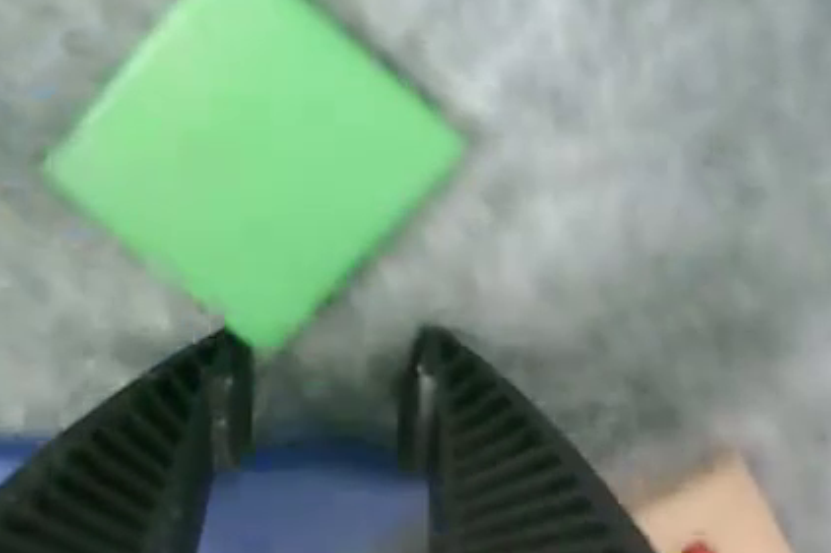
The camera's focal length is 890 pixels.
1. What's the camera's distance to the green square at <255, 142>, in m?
Close to 0.097m.
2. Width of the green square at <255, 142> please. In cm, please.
I'd put it at 3.5cm.
